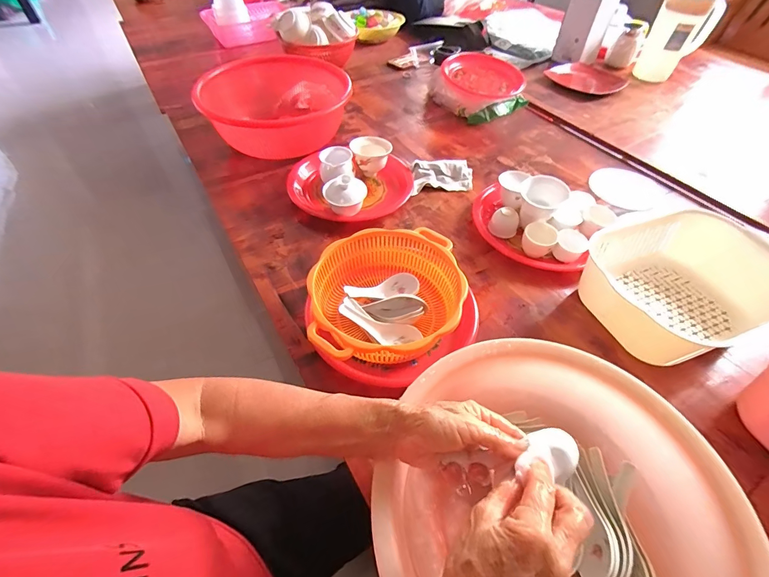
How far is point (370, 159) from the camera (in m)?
0.770
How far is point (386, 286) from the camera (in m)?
0.551
